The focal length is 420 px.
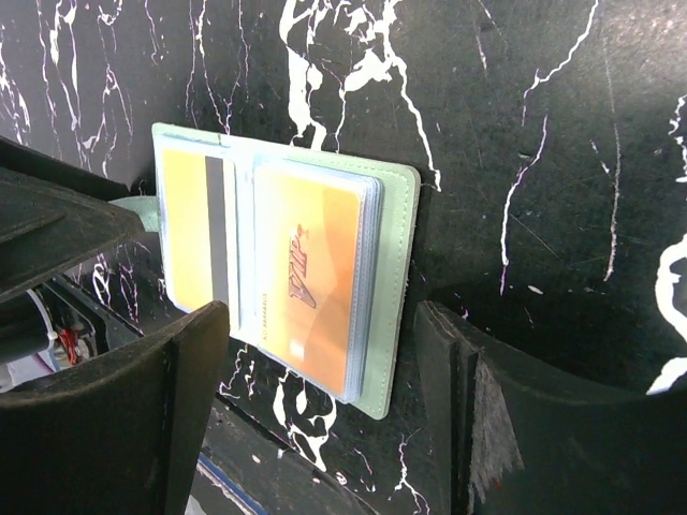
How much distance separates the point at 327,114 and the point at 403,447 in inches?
5.49

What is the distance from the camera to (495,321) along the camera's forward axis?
13.9 cm

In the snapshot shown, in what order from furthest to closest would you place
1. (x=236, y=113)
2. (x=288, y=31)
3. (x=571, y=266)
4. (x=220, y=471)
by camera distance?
(x=220, y=471), (x=236, y=113), (x=288, y=31), (x=571, y=266)

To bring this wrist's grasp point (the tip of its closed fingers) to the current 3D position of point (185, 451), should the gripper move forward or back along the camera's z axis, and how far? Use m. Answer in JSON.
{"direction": "back", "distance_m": 0.046}

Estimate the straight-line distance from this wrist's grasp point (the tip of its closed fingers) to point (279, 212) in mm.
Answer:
44

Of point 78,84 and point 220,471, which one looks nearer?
point 78,84

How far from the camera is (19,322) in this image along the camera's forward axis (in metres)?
0.37

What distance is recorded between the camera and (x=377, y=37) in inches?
5.41

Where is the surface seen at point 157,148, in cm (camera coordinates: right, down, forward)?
(-9.8, -5.9, 21.9)

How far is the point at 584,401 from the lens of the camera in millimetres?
51

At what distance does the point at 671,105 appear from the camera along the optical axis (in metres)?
0.10

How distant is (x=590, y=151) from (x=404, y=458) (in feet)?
0.46

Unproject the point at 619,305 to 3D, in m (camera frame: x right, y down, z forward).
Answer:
(0.076, 0.012, 0.115)

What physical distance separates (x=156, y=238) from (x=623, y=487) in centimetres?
25.9

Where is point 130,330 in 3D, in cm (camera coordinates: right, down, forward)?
(-16.5, 5.4, 32.4)

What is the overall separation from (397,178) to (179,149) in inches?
4.69

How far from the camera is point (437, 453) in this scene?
121 mm

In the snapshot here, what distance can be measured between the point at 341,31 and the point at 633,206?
106mm

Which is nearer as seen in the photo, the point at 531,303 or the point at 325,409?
the point at 531,303

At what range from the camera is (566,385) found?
7.2 cm

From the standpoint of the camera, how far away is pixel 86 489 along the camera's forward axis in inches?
2.58

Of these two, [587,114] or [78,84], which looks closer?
[587,114]

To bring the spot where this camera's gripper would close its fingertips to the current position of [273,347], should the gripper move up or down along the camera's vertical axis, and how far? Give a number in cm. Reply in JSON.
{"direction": "down", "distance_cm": 2.3}

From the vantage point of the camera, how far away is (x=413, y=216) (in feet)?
0.47

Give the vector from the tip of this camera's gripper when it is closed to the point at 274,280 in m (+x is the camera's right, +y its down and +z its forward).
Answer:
(-0.022, -0.009, 0.032)

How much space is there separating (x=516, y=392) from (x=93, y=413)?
6.7 centimetres

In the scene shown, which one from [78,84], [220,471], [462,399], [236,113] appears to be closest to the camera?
[462,399]
